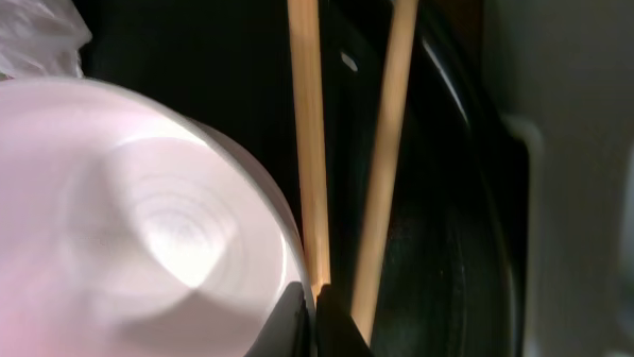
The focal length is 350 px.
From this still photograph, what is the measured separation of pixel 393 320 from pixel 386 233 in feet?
0.147

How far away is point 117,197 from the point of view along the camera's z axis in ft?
0.418

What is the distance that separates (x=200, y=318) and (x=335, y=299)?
0.074 m

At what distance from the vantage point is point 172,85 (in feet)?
0.398

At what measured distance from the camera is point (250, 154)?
0.396 feet

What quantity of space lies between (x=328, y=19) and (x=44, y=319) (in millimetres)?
142

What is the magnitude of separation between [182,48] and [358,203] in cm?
8.2

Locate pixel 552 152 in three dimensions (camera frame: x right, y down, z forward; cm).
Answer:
(5.4, -0.6, 8.0)

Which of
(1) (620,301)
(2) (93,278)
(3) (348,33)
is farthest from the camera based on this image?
(2) (93,278)

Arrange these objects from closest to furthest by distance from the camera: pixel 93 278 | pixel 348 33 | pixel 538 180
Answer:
pixel 538 180 → pixel 348 33 → pixel 93 278

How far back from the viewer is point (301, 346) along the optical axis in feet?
0.221

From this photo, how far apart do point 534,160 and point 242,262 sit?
0.322 ft

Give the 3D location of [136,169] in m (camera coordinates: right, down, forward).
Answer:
(-0.066, -0.003, 0.124)

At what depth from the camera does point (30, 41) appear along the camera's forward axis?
0.106 m

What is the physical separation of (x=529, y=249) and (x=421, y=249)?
0.037 m

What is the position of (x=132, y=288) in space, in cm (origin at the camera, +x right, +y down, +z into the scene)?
(-7.3, 4.3, 13.3)

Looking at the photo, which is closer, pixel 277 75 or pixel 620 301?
pixel 620 301

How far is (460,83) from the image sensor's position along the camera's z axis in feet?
0.327

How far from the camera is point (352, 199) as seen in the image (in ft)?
0.403

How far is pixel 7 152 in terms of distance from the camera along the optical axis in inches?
3.92

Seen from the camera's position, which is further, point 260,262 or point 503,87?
point 260,262

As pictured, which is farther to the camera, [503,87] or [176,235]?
[176,235]

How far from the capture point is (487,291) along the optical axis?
0.374ft
